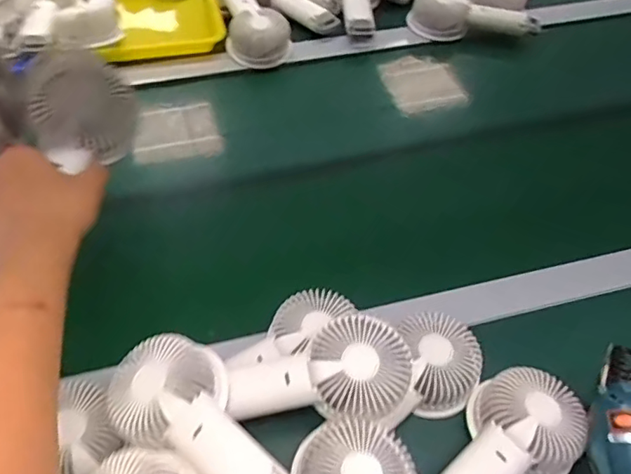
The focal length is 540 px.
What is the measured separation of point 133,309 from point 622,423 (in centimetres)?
72.9

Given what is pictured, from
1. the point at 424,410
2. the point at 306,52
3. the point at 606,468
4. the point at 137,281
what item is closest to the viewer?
the point at 606,468

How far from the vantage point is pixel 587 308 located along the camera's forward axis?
559 millimetres

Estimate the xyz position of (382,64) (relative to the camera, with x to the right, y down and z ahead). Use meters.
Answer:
(0.098, -0.255, 0.818)

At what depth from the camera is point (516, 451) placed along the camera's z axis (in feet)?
1.339

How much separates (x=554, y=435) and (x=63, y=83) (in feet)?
1.571

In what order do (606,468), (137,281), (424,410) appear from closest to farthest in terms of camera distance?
1. (606,468)
2. (424,410)
3. (137,281)

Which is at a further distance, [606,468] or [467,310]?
[467,310]

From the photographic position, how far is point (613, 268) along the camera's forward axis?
576 millimetres

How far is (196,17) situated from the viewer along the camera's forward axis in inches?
30.49

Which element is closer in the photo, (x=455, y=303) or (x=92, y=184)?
(x=92, y=184)

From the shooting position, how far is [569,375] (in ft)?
1.816

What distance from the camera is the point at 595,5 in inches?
35.89

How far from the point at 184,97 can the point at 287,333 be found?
40.8cm

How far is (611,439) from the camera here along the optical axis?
1.303ft

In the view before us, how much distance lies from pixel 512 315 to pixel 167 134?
46.2cm

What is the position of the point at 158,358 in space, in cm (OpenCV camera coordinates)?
(-11.7, 9.1, 38.8)

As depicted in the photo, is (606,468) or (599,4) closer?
(606,468)

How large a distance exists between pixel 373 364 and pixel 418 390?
6.7 cm

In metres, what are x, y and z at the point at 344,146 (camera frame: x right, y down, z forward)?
(0.045, -0.141, 0.853)

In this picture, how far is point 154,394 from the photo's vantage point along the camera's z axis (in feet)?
1.207

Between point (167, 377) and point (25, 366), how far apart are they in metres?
0.123

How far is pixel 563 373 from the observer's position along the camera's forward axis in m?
0.556
